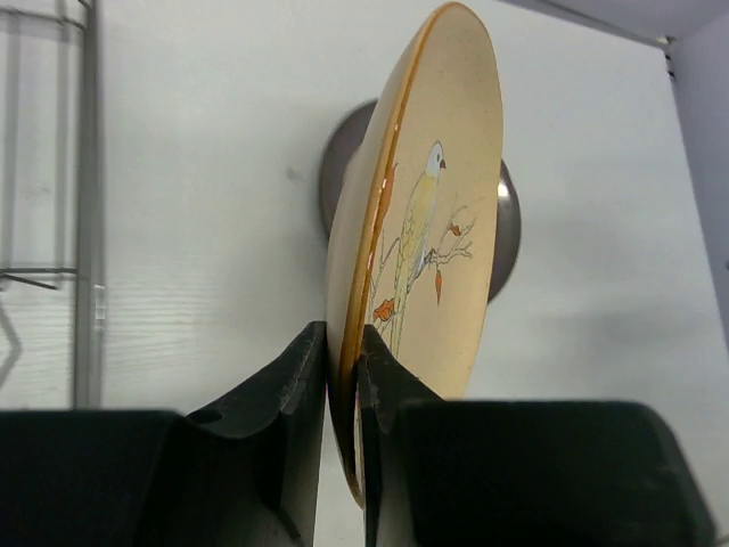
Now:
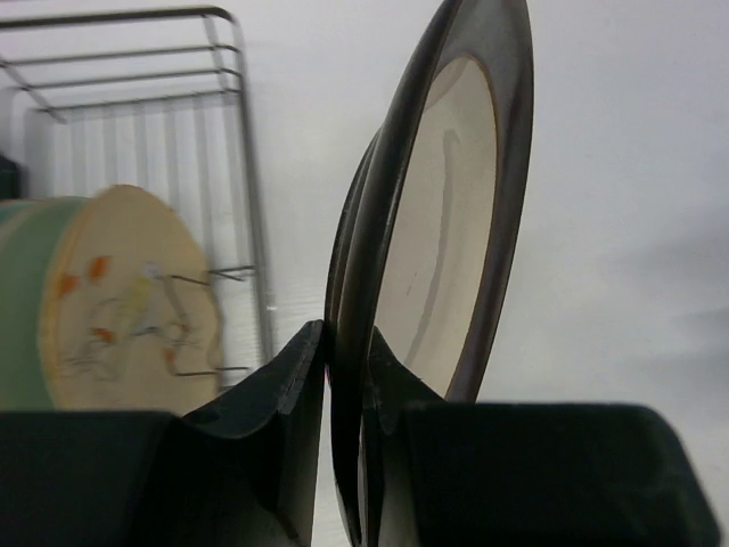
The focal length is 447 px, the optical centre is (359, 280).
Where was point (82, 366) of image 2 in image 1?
out of view
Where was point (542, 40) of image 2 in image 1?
hidden
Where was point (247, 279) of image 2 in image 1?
[65, 286]
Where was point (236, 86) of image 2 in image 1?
[81, 19]
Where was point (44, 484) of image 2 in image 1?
on the gripper
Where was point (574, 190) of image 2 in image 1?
hidden
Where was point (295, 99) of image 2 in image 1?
[165, 61]
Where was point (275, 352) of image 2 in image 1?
[95, 388]
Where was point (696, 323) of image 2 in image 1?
[548, 374]
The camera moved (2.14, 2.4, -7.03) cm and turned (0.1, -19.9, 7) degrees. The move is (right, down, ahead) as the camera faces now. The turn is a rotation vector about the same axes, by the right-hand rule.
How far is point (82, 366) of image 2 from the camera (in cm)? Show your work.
Same point in image 1: out of view, so can't triangulate
Estimated depth ≈ 24.6 cm
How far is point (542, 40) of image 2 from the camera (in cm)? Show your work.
Same point in image 1: hidden, so can't triangulate
Estimated depth ≈ 51.7 cm
